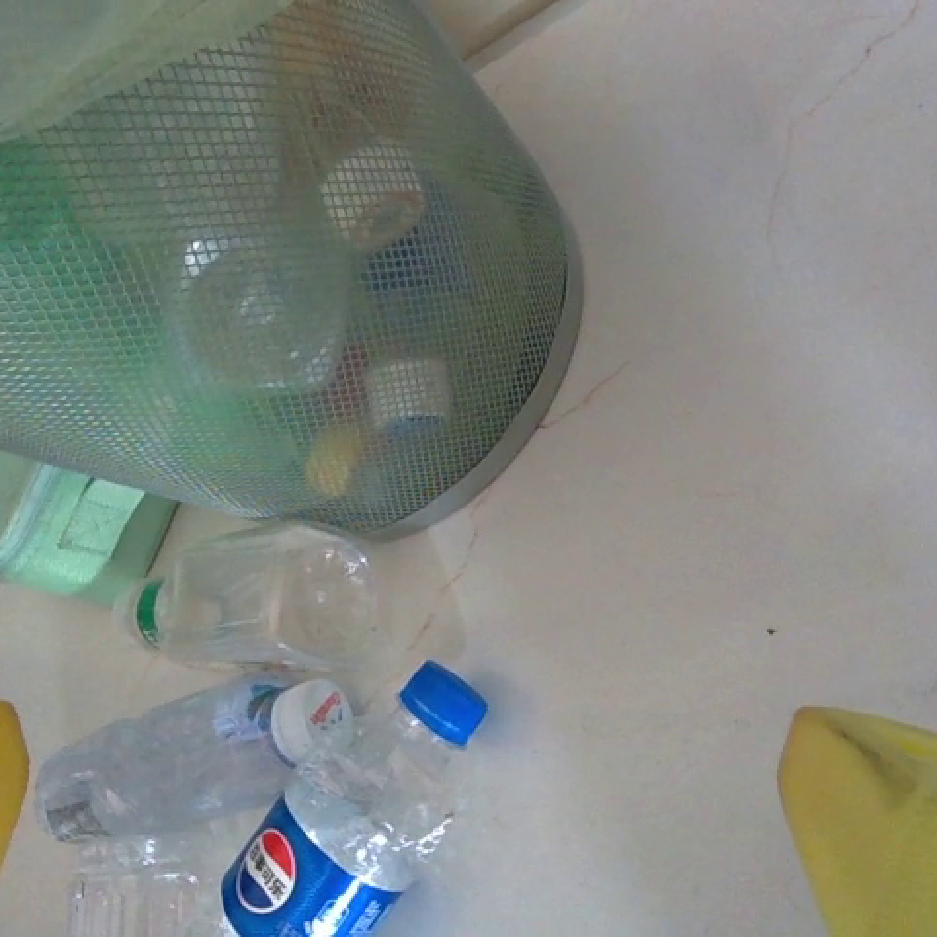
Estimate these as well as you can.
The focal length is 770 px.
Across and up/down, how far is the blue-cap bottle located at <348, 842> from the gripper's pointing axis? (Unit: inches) Left 0.7 in and down 6.2 in
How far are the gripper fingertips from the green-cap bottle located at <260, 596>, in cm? ~22.6 cm
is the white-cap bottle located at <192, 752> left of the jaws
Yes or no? Yes
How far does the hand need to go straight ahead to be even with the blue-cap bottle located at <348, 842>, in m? ~0.105 m
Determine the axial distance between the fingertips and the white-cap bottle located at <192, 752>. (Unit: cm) ~16.4 cm
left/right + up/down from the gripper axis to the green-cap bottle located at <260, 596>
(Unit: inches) Left 2.2 in and down 4.5 in
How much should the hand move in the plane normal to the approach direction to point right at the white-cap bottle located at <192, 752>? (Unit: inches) Left 3.4 in and down 7.1 in
